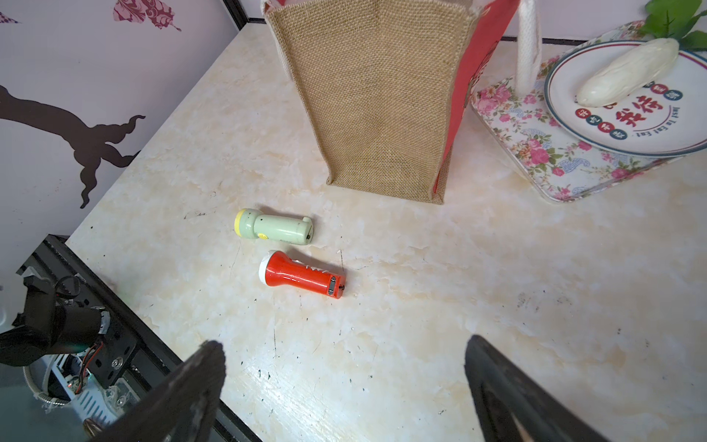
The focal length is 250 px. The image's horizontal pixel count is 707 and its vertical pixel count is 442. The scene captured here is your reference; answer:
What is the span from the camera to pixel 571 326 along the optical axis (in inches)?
10.86

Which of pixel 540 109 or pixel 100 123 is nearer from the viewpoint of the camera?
pixel 540 109

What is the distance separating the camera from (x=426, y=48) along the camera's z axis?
201 mm

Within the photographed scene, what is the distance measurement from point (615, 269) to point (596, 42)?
0.354 meters

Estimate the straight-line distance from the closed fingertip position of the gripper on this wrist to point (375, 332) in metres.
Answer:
0.247

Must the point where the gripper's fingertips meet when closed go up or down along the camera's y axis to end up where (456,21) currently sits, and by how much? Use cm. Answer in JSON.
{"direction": "up", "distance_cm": 17.5}

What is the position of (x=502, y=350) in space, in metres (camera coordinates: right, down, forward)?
(0.180, 0.146, 0.281)

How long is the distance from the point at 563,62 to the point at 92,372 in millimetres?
865

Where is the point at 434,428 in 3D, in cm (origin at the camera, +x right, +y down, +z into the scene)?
(9.8, 21.8, 26.8)

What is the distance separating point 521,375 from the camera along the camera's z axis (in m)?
0.071

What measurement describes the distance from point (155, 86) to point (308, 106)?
0.597 meters

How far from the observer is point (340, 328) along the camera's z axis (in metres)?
0.332

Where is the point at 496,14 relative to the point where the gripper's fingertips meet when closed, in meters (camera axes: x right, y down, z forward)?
(0.112, -0.186, 0.086)

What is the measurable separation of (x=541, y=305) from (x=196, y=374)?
35.3 cm

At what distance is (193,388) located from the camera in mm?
78

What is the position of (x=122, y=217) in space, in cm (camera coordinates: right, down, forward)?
(-46.8, 0.9, 52.4)

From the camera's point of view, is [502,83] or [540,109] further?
[502,83]

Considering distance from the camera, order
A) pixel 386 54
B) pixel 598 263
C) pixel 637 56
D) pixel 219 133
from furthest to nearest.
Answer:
pixel 219 133
pixel 637 56
pixel 598 263
pixel 386 54

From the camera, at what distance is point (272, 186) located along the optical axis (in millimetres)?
460

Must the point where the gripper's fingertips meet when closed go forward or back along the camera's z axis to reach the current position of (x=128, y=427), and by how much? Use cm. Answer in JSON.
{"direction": "back", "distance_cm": 3.6}

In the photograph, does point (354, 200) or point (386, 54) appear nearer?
point (386, 54)

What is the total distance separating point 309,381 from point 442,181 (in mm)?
316

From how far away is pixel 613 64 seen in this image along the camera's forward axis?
334mm

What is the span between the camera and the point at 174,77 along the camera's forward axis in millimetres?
670

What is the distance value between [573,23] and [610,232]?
37.4 cm

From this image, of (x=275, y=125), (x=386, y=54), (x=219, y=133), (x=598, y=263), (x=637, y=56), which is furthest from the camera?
(x=219, y=133)

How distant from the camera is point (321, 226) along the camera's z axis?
15.82 inches
